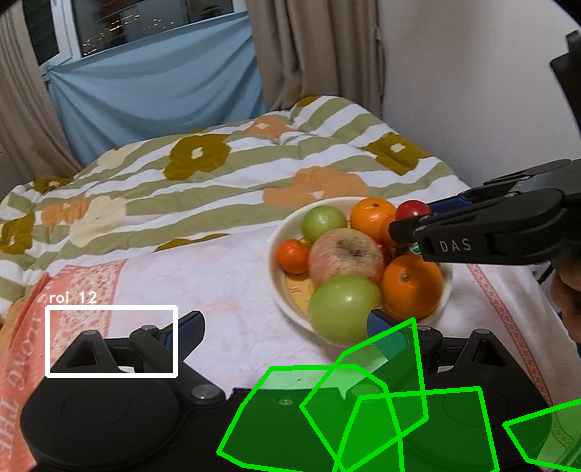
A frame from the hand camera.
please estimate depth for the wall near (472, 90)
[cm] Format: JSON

{"answer_cm": 66.7}

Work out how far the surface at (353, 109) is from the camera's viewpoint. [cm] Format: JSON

{"answer_cm": 97.7}

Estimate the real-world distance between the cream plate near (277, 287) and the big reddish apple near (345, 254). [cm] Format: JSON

{"answer_cm": 7.4}

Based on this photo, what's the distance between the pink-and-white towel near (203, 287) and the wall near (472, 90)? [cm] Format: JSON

{"answer_cm": 104.8}

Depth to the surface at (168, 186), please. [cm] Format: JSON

{"answer_cm": 81.8}

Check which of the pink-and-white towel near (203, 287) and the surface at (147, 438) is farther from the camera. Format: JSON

{"answer": "pink-and-white towel near (203, 287)"}

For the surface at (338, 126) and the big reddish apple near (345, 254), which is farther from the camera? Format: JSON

{"answer": "surface at (338, 126)"}

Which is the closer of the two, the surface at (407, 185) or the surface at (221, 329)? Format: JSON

{"answer": "surface at (221, 329)"}

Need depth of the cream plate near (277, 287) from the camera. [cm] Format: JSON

{"answer_cm": 26.3}

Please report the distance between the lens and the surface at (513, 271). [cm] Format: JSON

{"answer_cm": 24.5}

